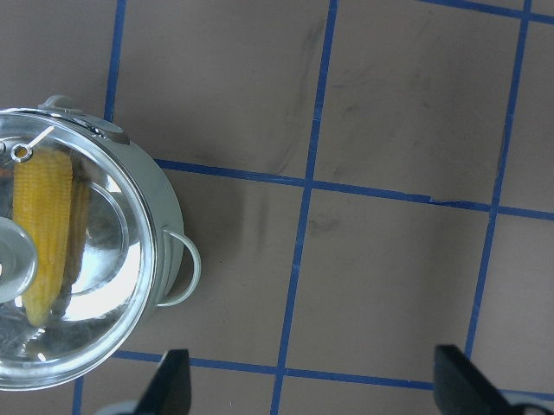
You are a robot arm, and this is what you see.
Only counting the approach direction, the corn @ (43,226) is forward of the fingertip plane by 8.8 inches.
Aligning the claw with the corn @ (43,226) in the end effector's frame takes 9.3 inches to the left and 0.8 inches up.
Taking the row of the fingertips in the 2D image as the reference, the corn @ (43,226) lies above it.
